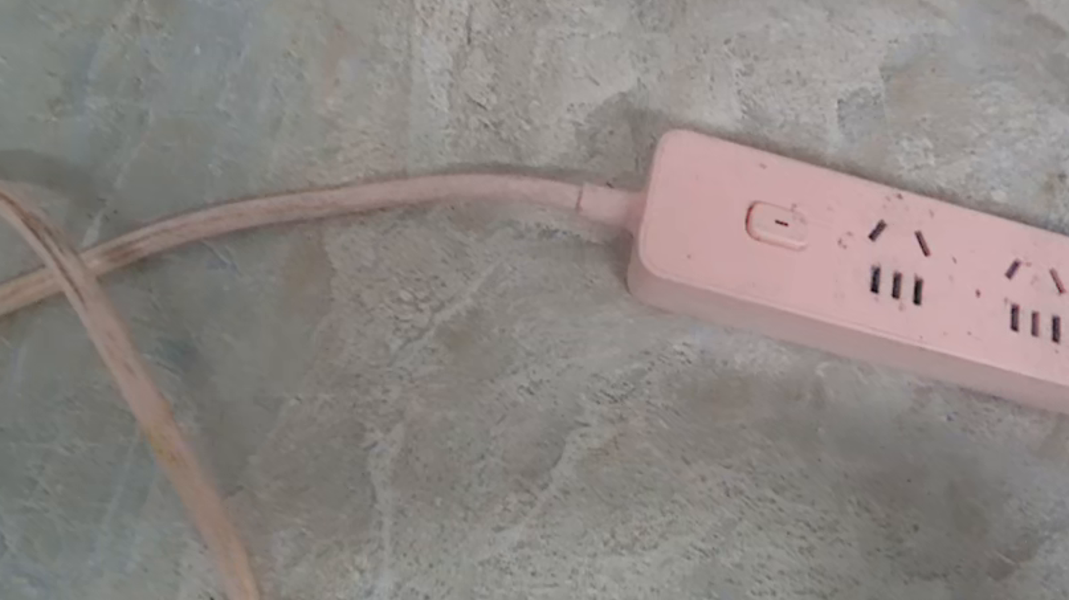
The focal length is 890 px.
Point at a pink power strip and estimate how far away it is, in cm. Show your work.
Position in the image: (808, 254)
Endpoints: (997, 393), (1041, 229)
Apparent span = sqrt((1041 - 997)^2 + (393 - 229)^2) = 170 px
True span: about 4.7 cm
Distance = focal length * true span / apparent span = 890 * 4.7 / 170 = 24.6 cm
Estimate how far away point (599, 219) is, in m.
0.262
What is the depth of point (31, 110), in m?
0.250
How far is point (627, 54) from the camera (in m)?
0.289
